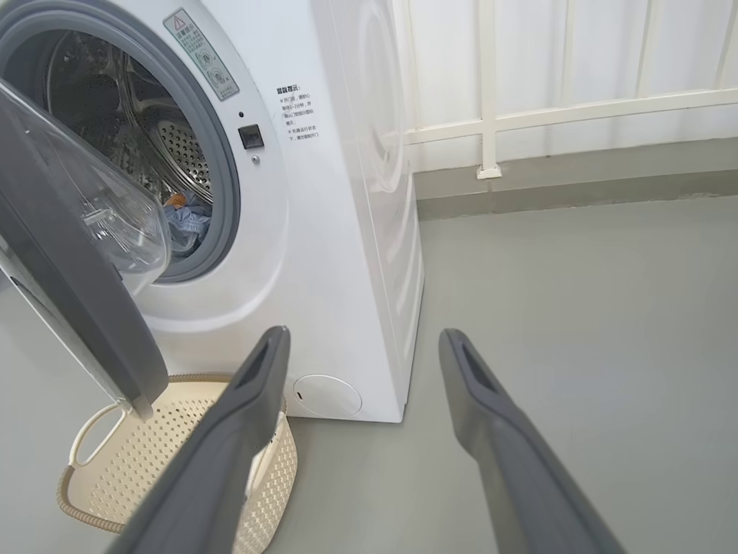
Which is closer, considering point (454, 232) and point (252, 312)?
point (252, 312)

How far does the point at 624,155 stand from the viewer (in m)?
1.055

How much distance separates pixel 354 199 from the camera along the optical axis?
0.366m

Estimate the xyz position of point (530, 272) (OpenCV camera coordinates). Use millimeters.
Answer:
(349, -8, 817)

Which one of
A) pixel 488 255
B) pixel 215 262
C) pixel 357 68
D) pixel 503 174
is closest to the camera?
pixel 357 68

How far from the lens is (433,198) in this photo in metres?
1.053

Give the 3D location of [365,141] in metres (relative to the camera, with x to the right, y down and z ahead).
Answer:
(-0.003, -0.146, 0.407)

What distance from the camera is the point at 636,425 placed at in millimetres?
495

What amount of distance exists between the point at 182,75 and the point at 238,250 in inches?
7.57

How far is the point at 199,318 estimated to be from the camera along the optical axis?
20.56 inches

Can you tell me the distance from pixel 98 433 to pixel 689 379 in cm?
101.6

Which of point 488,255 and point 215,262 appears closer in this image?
point 215,262

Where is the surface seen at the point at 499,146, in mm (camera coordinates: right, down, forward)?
(397, -393, 1145)

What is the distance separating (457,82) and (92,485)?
1.137 m

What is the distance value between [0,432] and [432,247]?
105.3 cm

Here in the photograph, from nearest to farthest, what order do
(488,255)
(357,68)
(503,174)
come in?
(357,68) < (488,255) < (503,174)

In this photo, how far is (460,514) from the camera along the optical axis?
448mm

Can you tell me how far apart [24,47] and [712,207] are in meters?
1.282

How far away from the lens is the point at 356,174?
37.3 cm

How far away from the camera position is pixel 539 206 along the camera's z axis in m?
1.017

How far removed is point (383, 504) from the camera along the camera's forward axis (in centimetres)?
47.5

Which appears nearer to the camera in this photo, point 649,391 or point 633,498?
point 633,498

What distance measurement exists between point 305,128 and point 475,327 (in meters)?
0.510
